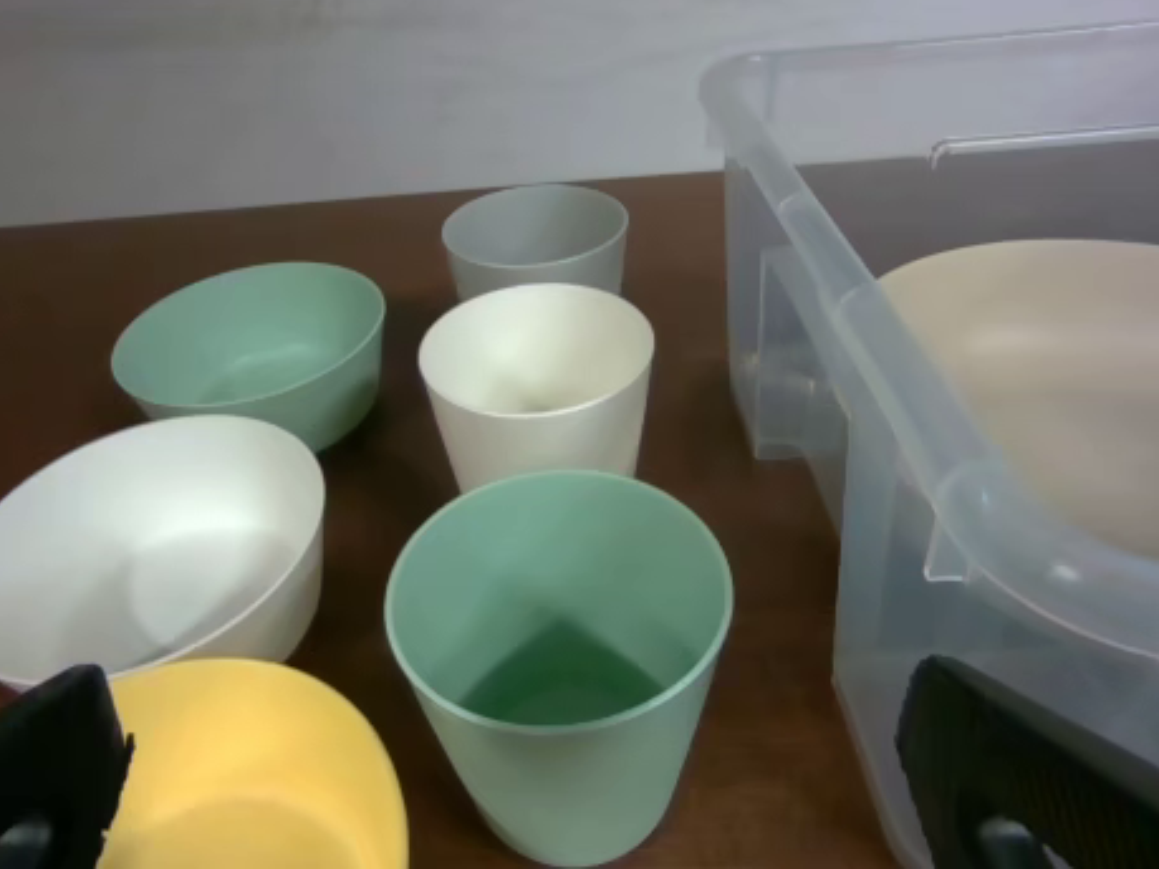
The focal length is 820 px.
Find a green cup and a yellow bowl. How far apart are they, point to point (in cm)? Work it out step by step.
Green cup: pixel (559, 582), depth ≈ 23.2 cm
Yellow bowl: pixel (261, 789), depth ≈ 23.3 cm
Offset in the image plane ≈ 10.4 cm
Depth offset = 23.3 − 23.2 = 0.1 cm
Straight-line distance = √(offset in the image plane² + depth offset²) = √(10.4² + 0.1²) = 10.4 cm
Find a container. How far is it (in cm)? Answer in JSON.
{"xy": [1114, 132], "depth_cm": 31.8}
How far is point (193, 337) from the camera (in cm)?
40.1
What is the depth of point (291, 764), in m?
0.226
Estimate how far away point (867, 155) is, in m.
0.320
